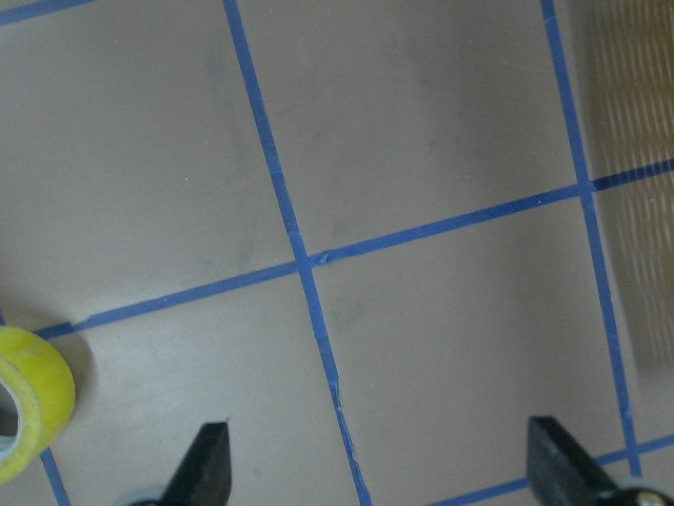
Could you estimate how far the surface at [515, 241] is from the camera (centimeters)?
40.0 cm

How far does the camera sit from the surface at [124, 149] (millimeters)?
373 mm

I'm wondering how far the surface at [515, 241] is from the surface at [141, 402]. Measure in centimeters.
33.4 cm

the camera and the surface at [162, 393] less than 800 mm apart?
yes

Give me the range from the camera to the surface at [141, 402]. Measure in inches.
15.7 in

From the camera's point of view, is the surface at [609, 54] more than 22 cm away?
yes

